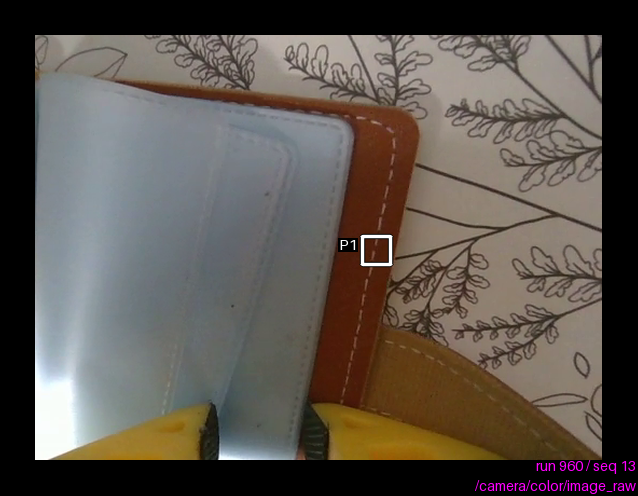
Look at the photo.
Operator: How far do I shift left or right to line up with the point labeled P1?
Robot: 2cm right
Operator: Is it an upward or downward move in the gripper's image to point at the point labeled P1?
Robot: up
